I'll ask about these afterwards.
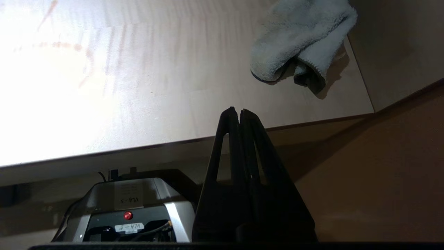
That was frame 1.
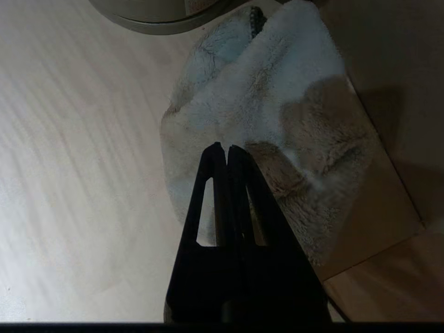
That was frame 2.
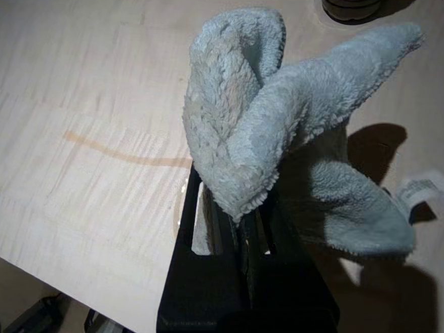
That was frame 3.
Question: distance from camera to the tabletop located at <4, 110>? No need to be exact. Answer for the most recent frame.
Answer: Roughly 18 inches

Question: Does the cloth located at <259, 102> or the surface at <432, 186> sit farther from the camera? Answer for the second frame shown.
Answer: The surface at <432, 186>

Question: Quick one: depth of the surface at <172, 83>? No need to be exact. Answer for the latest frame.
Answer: Roughly 15 inches

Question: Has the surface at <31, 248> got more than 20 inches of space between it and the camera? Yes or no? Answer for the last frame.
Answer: No

